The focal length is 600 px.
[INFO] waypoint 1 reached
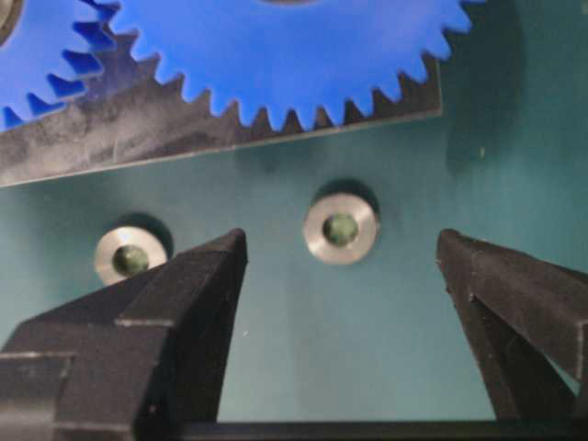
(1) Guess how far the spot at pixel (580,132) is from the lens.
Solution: The estimated depth of the spot at pixel (580,132) from the camera is 19.4 cm.
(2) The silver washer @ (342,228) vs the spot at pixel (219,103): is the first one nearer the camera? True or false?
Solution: False.
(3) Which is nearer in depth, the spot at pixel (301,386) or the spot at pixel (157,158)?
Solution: Comparing how far the spot at pixel (301,386) and the spot at pixel (157,158) are from the camera, the nearer is the spot at pixel (157,158).
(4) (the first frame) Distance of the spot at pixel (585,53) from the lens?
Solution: The spot at pixel (585,53) appears at a camera distance of 18.7 cm.
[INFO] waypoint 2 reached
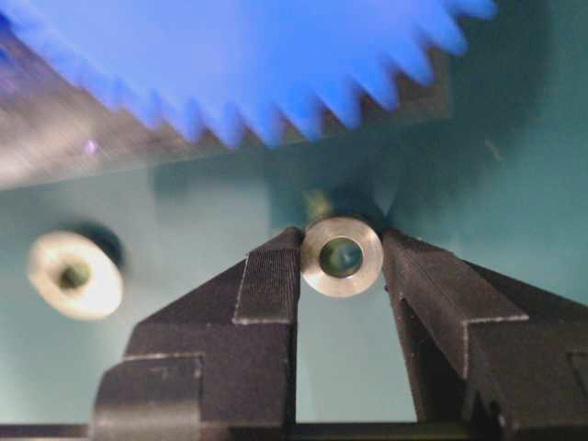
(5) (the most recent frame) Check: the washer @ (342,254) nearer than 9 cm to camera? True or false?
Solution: False.
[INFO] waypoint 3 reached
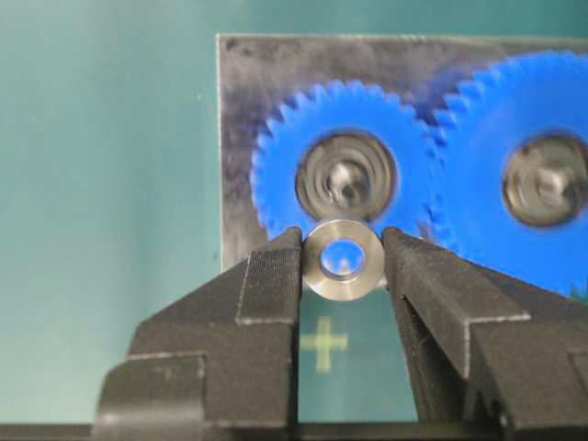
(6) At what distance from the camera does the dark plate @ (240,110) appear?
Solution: The estimated depth of the dark plate @ (240,110) from the camera is 23.5 cm.
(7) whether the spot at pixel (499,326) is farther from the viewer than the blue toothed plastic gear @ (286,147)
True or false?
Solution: False.
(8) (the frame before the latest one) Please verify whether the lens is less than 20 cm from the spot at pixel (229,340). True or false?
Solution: True.
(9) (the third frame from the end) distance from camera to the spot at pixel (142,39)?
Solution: Measured from the camera, the spot at pixel (142,39) is 12.4 cm away.
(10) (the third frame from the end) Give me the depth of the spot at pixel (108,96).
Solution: The camera sees the spot at pixel (108,96) at a depth of 16.8 cm.
